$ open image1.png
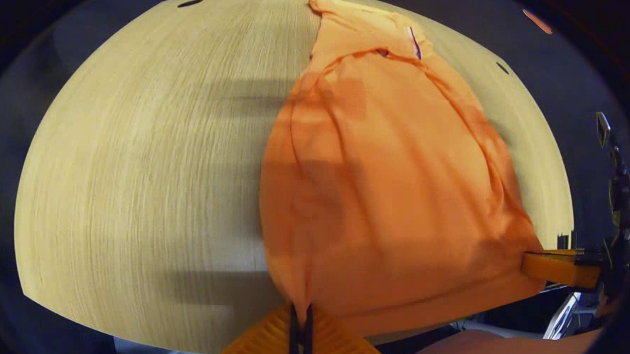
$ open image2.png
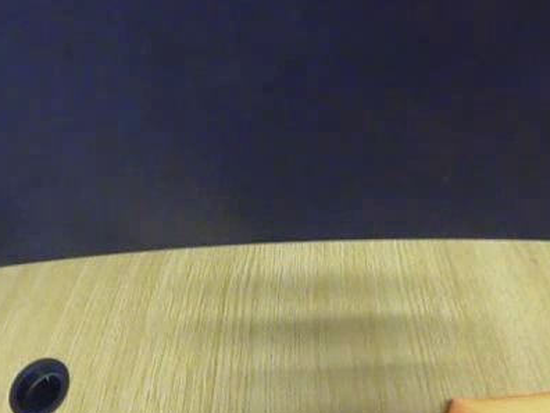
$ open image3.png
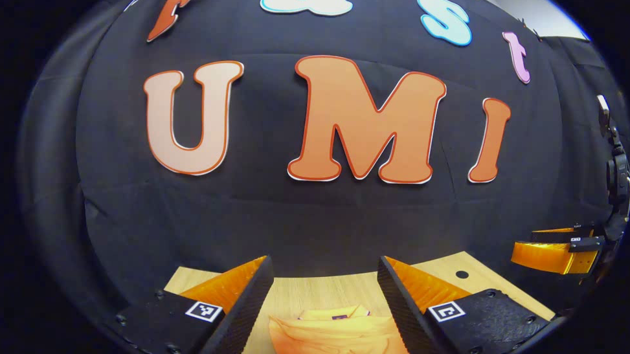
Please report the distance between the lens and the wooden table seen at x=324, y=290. Approx. 0.536 metres.
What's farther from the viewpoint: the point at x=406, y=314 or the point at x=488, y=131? The point at x=488, y=131.
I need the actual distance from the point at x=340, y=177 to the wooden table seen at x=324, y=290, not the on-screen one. Approx. 0.391 metres.
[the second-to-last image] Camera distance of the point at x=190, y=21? Approx. 0.260 metres.
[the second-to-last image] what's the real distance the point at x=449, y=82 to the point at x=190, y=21 Approx. 0.169 metres.
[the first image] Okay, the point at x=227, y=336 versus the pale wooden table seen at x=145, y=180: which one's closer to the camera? The point at x=227, y=336.
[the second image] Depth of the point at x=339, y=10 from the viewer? Approx. 0.242 metres.
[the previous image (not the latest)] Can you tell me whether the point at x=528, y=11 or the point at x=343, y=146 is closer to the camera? The point at x=528, y=11.
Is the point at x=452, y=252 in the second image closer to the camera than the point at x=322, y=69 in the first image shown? No.
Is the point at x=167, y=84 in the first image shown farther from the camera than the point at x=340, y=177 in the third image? No.
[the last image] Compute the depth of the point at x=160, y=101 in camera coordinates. Approx. 0.431 metres.
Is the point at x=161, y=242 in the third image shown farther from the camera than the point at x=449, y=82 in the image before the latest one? Yes.
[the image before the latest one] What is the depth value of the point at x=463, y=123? Approx. 0.284 metres.
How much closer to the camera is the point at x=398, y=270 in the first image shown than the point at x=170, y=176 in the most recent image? 0.327 metres.
